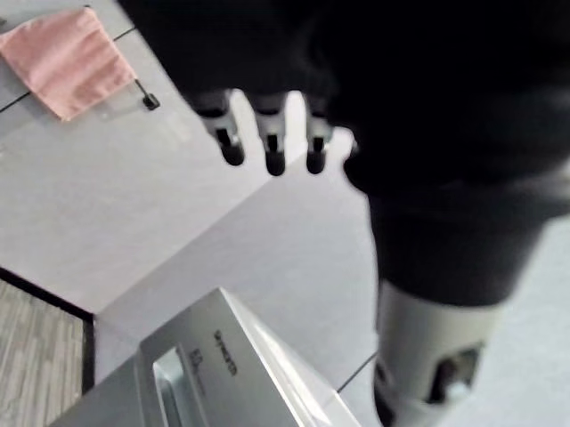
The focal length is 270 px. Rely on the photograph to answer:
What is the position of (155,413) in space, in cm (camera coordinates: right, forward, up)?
(-12.9, 25.0, -18.0)

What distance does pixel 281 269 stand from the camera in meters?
1.07

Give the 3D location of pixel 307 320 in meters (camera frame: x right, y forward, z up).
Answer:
(0.048, 0.878, -0.326)

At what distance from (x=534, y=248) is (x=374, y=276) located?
90.0 centimetres

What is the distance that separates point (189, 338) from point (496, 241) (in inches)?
12.36

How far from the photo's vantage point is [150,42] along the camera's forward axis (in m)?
0.07

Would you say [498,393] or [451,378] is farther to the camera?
[498,393]

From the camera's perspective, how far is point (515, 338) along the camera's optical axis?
65.3 centimetres

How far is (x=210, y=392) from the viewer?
24.5cm

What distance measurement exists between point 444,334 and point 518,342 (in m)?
0.81

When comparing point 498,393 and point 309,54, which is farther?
point 498,393

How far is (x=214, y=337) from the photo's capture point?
0.28m

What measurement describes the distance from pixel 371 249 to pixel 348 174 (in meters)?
0.96

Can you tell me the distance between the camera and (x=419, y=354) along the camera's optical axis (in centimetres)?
7.2

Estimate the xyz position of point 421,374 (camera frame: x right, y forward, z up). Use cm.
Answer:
(3.5, 7.4, -4.2)

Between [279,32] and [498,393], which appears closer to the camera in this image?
[279,32]

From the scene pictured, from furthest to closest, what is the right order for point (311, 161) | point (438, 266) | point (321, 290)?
point (321, 290) > point (311, 161) > point (438, 266)

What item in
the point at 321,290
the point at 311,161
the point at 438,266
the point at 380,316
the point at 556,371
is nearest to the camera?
the point at 438,266

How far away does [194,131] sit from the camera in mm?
1261

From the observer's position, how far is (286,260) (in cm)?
109.9

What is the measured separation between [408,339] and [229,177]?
1.47 m

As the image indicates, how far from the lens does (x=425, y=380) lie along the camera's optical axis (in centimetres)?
7.4

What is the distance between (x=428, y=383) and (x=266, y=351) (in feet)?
0.77
